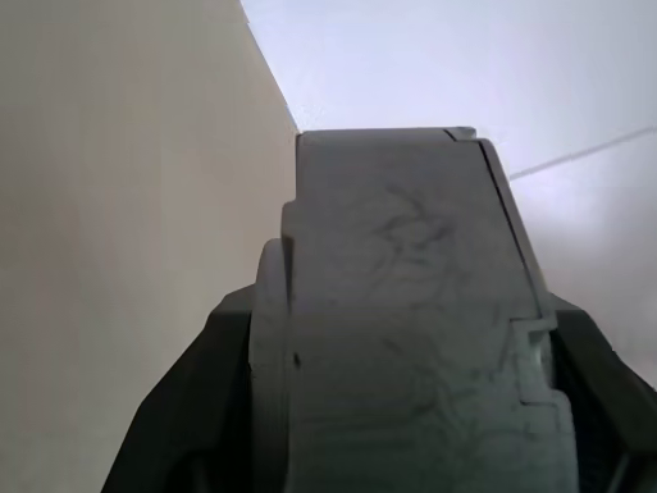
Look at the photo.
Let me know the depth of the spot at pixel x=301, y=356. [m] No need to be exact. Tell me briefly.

The camera is 0.06 meters from the spot at pixel x=301, y=356.

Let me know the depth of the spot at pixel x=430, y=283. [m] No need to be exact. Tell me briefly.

The camera is 0.07 meters from the spot at pixel x=430, y=283.

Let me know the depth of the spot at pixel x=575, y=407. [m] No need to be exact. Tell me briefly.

The camera is 0.07 meters from the spot at pixel x=575, y=407.

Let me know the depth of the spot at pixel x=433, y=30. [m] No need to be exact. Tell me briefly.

The camera is 0.62 meters from the spot at pixel x=433, y=30.

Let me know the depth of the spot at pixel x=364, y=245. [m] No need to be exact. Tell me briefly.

The camera is 0.08 meters from the spot at pixel x=364, y=245.

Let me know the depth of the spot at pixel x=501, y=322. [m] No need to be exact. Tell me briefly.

The camera is 0.07 meters from the spot at pixel x=501, y=322.

